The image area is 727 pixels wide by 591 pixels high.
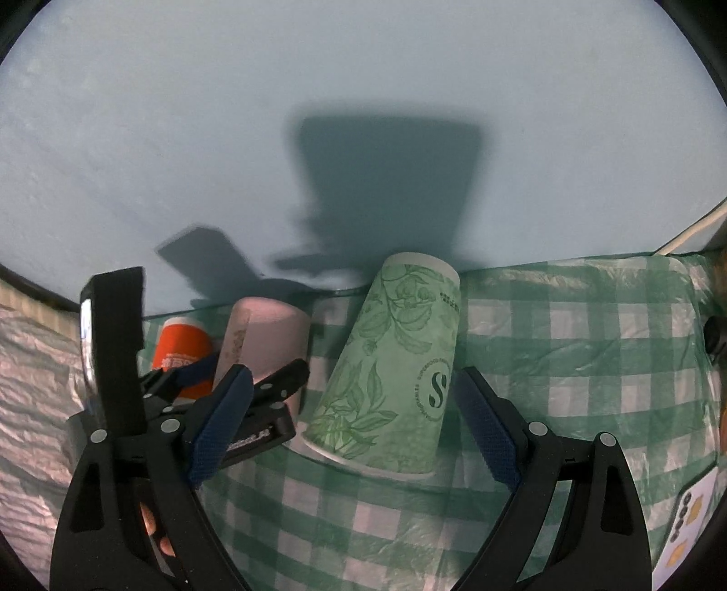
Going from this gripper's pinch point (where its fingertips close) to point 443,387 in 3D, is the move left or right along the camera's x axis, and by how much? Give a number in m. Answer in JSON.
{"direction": "right", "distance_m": 0.048}

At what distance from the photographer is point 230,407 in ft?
0.289

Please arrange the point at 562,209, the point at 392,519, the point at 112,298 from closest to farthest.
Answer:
the point at 112,298 → the point at 562,209 → the point at 392,519

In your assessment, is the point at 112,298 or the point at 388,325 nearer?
the point at 112,298

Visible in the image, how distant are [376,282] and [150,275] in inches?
9.22

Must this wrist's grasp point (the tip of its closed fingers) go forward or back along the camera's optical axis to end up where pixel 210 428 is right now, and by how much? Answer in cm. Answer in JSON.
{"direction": "back", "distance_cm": 5.8}

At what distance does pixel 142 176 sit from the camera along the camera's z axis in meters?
0.115

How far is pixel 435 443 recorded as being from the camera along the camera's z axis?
0.439ft

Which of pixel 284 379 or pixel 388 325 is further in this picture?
pixel 284 379

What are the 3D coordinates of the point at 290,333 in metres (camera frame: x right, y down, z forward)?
(-0.047, 0.028, 0.208)

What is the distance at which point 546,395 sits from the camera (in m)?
0.156

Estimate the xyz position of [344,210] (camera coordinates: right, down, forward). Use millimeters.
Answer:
(-5, -47, 151)

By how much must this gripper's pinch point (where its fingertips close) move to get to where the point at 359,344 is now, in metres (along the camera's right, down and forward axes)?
(0.002, -0.010, 0.024)

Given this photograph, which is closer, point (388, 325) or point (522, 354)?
point (388, 325)

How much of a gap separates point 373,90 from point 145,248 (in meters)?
0.216

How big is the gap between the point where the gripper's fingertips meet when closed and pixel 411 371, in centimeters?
2.9

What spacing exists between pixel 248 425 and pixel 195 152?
0.441 feet

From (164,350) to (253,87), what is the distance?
0.250m

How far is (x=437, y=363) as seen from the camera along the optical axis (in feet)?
0.470

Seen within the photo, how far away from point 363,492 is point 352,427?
10.4 centimetres

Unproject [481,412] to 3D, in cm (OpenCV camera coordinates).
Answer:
(4.5, 4.1, 8.5)

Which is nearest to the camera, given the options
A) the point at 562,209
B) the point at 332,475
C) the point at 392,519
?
the point at 562,209

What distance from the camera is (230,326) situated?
19.7cm

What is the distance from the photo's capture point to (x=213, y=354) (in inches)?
8.52

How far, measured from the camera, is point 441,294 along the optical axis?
0.159 m

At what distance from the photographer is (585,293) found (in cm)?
16.2

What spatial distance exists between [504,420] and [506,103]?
0.113m
